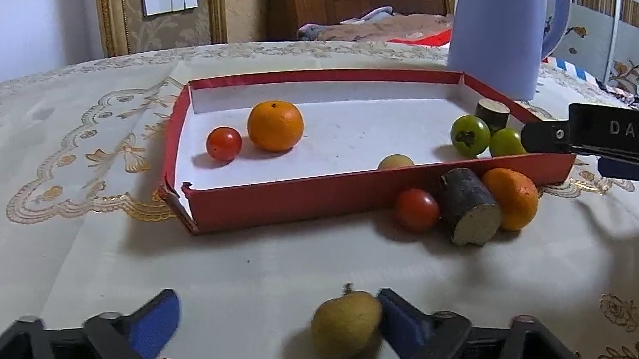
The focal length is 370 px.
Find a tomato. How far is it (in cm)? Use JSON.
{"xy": [223, 143], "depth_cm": 26.2}
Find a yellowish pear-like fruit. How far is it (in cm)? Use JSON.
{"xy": [346, 331], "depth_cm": 13.0}
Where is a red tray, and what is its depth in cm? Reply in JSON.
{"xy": [281, 206], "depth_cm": 20.2}
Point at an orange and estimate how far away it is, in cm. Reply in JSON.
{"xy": [275, 125], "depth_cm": 26.9}
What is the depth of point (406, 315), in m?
0.114
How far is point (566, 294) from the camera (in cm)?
15.8
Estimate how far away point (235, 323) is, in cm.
15.8
